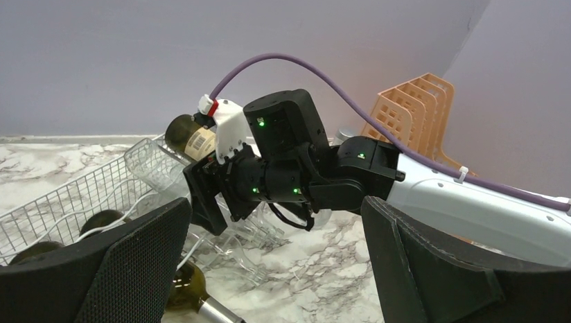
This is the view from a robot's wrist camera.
Between point [303, 210] and point [565, 66], how far is it in cm? Digits only.
74.4

depth from camera for point [303, 210]
(Unit: cm) Digits only.
36.8

I'm trying to figure out how much farther back point [70, 118] is than point [513, 220]. Any idea in cm? Digits only.
41.1

What's the range from the camera to point [565, 66] in cm? Digits only.
67.3

